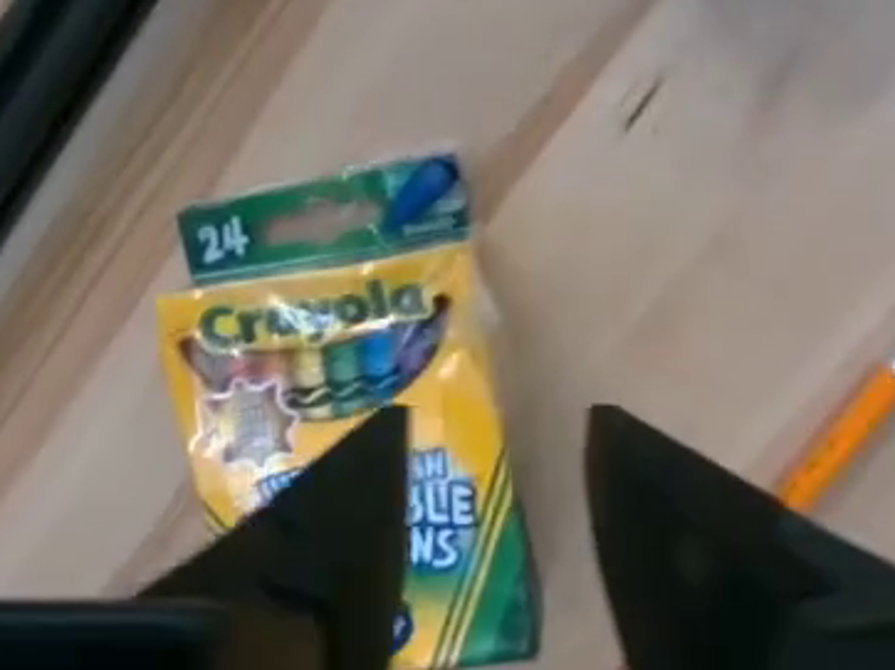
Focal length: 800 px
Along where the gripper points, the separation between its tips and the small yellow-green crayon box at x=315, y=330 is 0.081 m.
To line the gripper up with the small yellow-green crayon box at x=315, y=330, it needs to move 0.039 m to the left.
